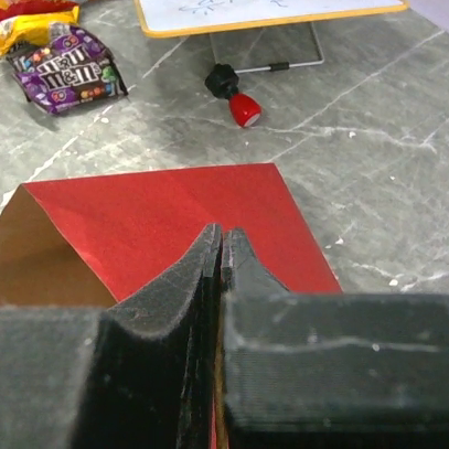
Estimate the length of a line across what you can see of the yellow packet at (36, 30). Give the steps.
Actual size: about 3.6 cm
Opposite edges: (33, 16), (41, 46)
Apparent size = sqrt((41 - 33)^2 + (46 - 16)^2) = 31 px
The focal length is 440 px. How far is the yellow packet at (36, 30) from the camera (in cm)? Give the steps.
Depth = focal length * actual size / apparent size = 440 * 3.6 / 31 = 51.1 cm
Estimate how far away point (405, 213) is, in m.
0.539
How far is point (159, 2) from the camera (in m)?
0.519
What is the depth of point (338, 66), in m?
0.608
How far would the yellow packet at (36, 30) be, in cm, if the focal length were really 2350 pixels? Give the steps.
Depth = focal length * actual size / apparent size = 2350 * 3.6 / 31 = 272.9 cm
